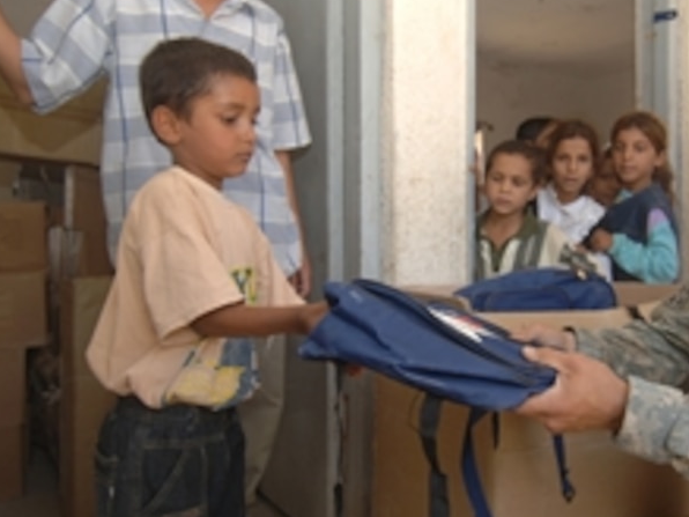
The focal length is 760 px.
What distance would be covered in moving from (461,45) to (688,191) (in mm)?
1170

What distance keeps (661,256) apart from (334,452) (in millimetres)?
1277

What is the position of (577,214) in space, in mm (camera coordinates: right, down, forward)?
(885, -167, 2788)

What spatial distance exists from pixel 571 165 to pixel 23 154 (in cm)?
200

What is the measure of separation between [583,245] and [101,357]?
1.80m

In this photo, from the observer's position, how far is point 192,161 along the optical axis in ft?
5.15

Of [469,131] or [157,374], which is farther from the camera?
[469,131]

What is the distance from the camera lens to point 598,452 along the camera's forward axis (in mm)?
1431

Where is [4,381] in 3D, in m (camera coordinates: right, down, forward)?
(-1.16, 0.42, 2.80)

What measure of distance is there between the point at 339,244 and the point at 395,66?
1.77 feet

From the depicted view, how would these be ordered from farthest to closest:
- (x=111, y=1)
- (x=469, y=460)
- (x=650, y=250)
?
1. (x=650, y=250)
2. (x=111, y=1)
3. (x=469, y=460)

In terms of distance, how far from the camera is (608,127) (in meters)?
7.83

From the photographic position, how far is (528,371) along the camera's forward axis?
105cm

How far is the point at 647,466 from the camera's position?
147 cm

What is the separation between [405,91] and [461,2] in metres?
0.35

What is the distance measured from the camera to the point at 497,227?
2498 millimetres

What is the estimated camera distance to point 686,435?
37.9 inches

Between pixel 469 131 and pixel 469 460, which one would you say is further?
pixel 469 131

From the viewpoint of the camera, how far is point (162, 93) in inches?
61.4

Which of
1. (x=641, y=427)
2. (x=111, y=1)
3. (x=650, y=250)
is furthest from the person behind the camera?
(x=650, y=250)

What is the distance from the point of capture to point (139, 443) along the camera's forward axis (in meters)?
1.43

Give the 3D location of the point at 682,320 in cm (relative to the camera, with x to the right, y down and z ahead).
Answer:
(67, 12, 142)

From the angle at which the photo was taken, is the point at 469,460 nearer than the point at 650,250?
Yes
